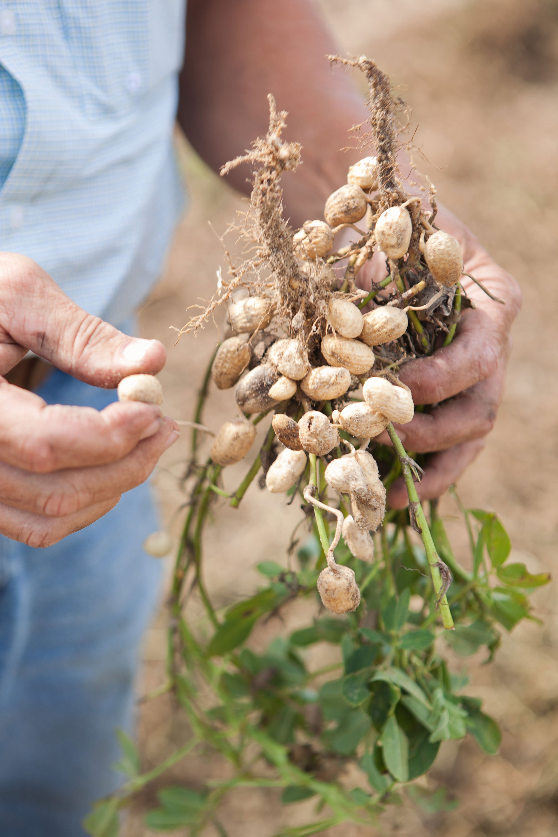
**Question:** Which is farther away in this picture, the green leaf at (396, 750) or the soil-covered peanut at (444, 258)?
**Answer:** the green leaf

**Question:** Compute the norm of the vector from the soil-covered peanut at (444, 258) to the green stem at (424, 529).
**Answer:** 4.2 inches

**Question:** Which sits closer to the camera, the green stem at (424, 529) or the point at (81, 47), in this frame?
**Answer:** the green stem at (424, 529)

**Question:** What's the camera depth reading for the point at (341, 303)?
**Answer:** 13.9 inches

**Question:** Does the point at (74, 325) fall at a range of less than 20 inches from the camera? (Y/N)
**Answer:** Y

